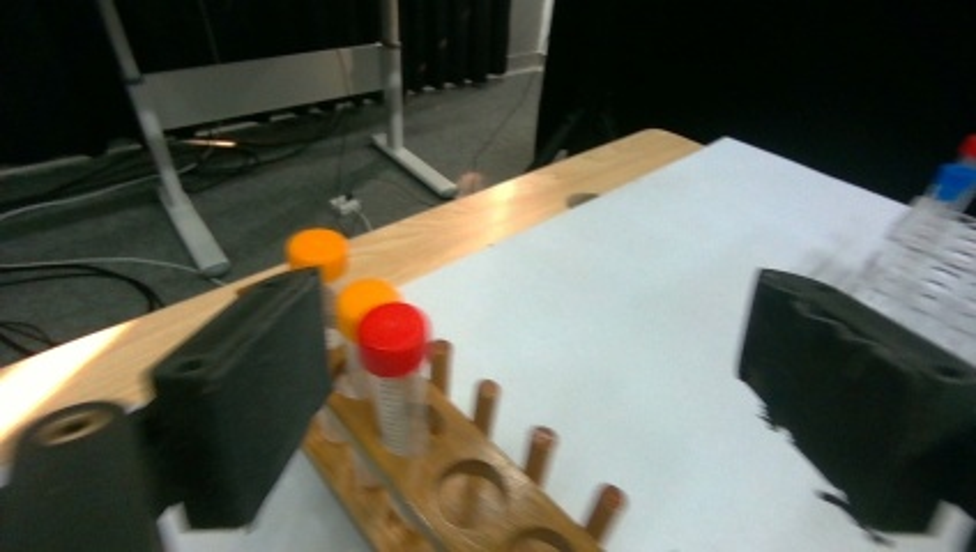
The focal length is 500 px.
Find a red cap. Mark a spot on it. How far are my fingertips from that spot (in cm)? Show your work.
Where the fingertips would meet: pixel (534, 305), depth ≈ 11.2 cm
Red cap: pixel (394, 323), depth ≈ 14.2 cm
Ahead = object depth − fingertip depth = 14.2 − 11.2 = 3.0 cm
Right of the fingertips ≈ -3.7 cm
Down from the fingertips ≈ 0.7 cm
Straight-line distance = √(ahead² + right² + down²) = √(3.0² + (-3.7)² + 0.7²) = 4.8 cm
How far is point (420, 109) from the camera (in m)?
2.245
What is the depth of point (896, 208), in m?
0.511
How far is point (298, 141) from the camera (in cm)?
190.3
